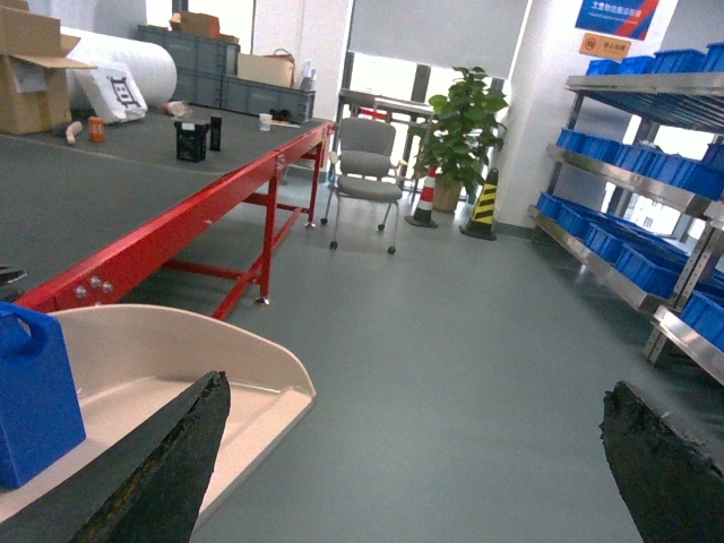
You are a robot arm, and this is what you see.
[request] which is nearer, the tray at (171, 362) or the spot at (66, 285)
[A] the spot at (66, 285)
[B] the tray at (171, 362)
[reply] [B] the tray at (171, 362)
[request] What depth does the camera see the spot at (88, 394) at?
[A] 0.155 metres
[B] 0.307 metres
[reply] [B] 0.307 metres
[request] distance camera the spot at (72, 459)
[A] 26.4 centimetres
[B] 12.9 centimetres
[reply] [A] 26.4 centimetres
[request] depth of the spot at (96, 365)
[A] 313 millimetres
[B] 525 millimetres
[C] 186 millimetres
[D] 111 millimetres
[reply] [A] 313 millimetres
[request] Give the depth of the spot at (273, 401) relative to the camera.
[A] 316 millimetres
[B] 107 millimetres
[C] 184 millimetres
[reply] [A] 316 millimetres
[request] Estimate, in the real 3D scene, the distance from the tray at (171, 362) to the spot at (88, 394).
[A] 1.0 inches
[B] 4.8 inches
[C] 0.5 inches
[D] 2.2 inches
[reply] [D] 2.2 inches
